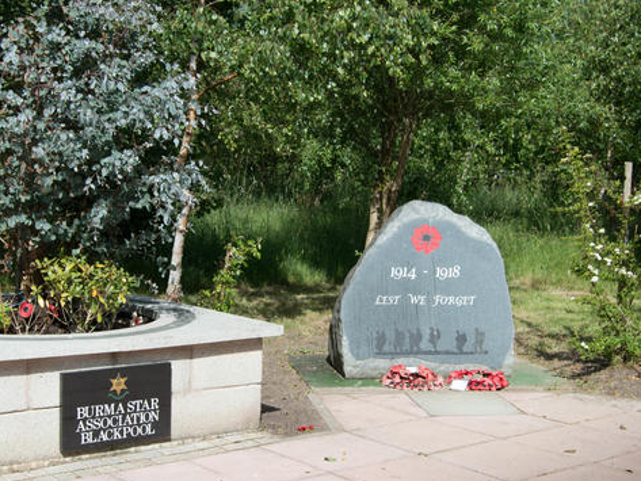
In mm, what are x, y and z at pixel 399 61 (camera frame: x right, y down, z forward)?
(886, -2029, 10797)

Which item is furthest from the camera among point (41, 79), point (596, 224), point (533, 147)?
point (533, 147)

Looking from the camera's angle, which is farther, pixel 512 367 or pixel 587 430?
pixel 512 367

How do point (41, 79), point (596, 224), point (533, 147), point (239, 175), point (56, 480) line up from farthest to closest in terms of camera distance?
point (239, 175)
point (533, 147)
point (596, 224)
point (41, 79)
point (56, 480)

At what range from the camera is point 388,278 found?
909 cm

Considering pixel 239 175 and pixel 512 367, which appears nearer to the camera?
pixel 512 367

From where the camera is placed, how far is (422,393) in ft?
27.5

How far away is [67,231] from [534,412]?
400 cm

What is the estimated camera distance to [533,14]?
41.8 ft

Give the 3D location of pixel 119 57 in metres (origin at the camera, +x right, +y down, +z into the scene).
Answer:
(-1.60, -1.46, 7.43)

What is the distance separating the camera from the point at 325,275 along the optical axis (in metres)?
16.5

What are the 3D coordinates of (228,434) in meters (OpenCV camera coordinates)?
(-0.66, 1.38, 6.67)

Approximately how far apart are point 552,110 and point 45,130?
37.2ft

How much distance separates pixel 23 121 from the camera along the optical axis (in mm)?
6353

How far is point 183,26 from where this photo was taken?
965 centimetres

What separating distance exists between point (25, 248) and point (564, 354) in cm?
619

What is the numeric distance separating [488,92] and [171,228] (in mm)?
6301

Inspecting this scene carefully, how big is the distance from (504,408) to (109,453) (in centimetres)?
343

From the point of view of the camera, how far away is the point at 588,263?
9294 mm

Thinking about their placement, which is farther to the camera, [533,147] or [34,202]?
[533,147]

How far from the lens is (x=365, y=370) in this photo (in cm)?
890

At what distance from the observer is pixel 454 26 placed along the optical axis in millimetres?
12017

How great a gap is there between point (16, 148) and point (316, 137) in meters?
9.07
